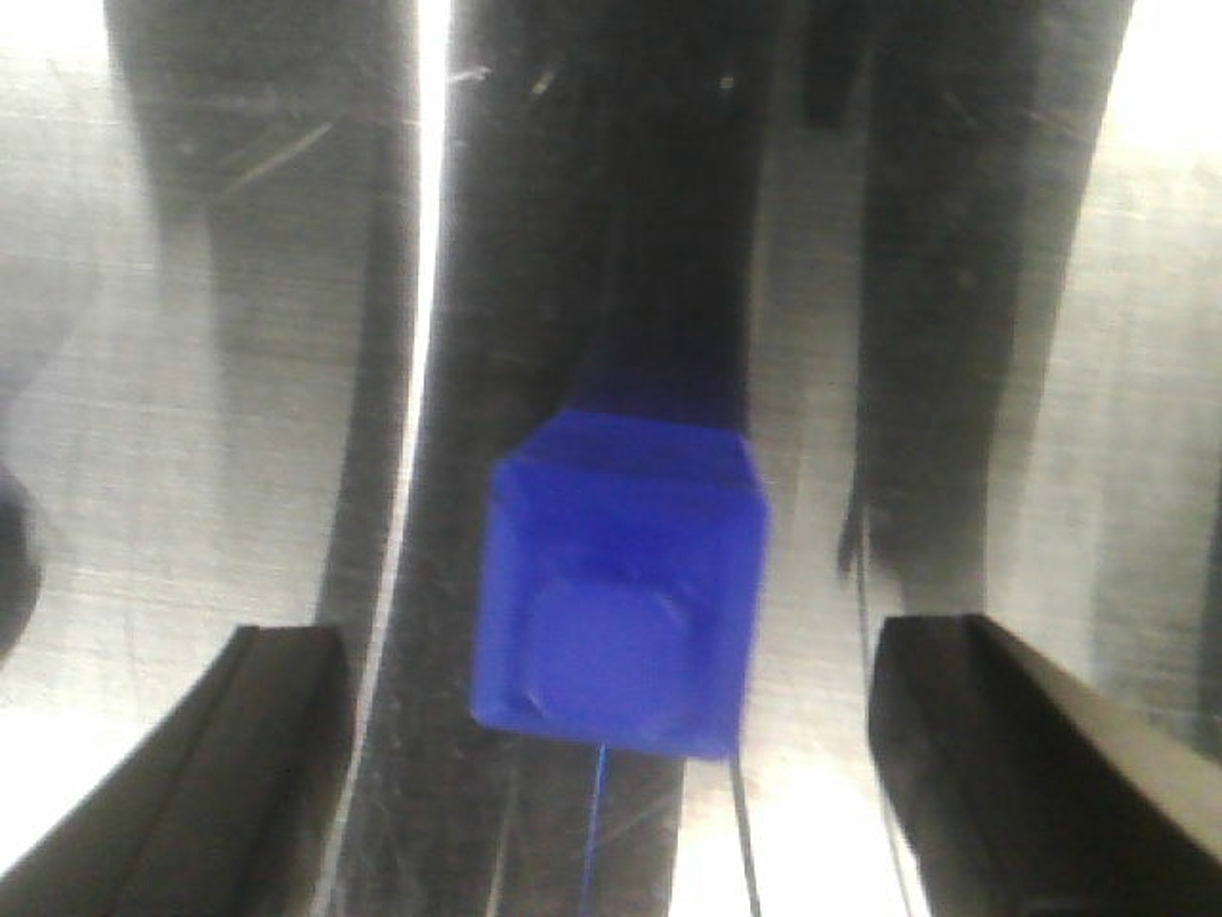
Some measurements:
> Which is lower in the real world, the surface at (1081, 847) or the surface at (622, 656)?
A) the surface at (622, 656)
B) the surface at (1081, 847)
A
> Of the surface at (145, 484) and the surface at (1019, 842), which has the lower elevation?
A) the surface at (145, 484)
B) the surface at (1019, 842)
A
